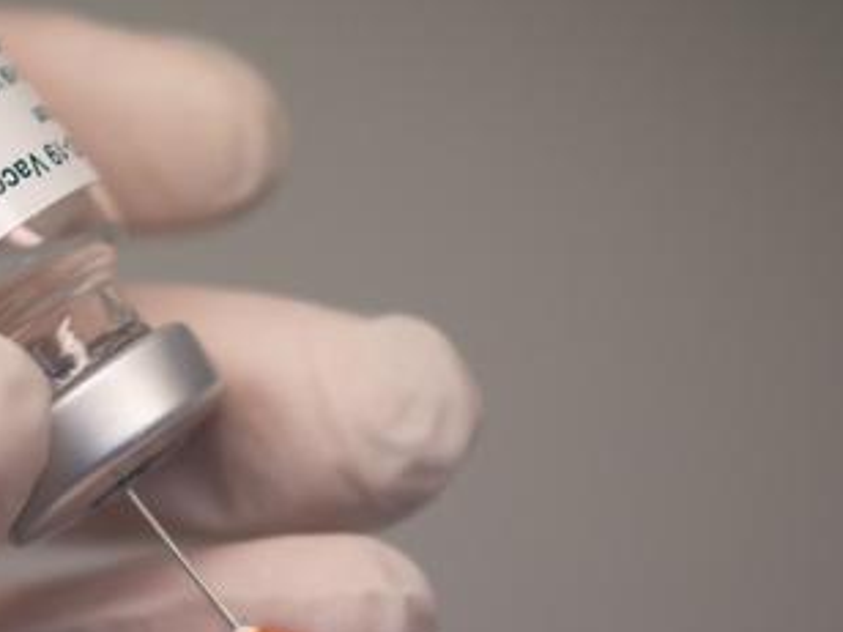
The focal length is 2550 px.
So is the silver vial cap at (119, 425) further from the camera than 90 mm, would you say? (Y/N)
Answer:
Y
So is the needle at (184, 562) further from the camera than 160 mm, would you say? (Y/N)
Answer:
Y
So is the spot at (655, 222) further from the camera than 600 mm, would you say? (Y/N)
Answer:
N
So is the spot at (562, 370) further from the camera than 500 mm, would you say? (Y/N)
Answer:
N
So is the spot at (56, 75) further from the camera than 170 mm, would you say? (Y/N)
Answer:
Y
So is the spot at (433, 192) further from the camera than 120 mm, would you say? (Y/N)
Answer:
Y
